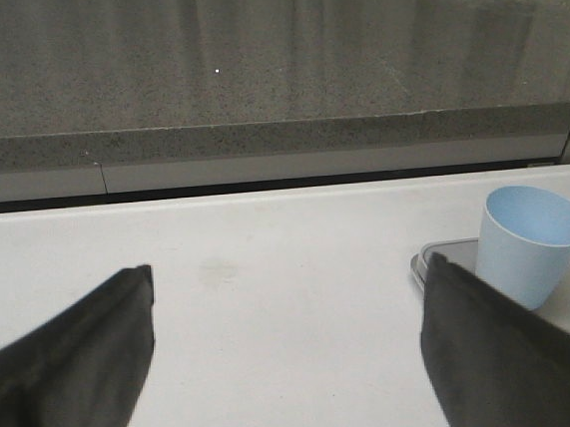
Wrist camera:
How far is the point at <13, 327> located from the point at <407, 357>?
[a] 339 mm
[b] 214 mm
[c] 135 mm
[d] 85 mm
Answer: [a]
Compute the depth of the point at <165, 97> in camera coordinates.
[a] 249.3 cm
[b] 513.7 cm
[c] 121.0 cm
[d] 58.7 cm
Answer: [d]
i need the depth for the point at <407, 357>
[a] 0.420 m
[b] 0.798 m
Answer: [a]
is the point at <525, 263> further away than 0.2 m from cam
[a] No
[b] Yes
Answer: [b]
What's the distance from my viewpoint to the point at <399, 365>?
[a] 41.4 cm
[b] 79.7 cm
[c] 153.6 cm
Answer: [a]
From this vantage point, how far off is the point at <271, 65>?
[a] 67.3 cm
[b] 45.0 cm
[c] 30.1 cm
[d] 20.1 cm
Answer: [a]
